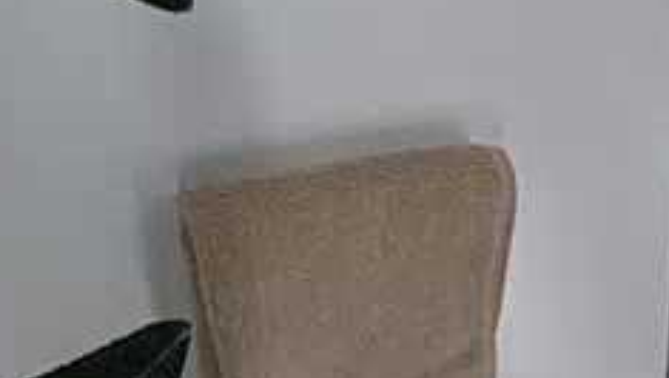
The towel seen at (360, 325) appears at a camera distance of 32.5 cm.
Out of the spot at pixel (445, 297) and the spot at pixel (659, 299), closest to the camera is the spot at pixel (445, 297).
The scene depth at the spot at pixel (585, 336) is 44.9 cm.
Comparing the spot at pixel (175, 137) and the spot at pixel (493, 240), the smaller distance from the camera belongs to the spot at pixel (175, 137).
The z-distance from the camera to the spot at pixel (15, 24) is 24.5 cm.
The estimated distance from the towel seen at (360, 325) to the spot at pixel (75, 316) is 13.0 cm.
distance from the spot at pixel (585, 336) to the spot at pixel (445, 297) is roughly 17.1 cm
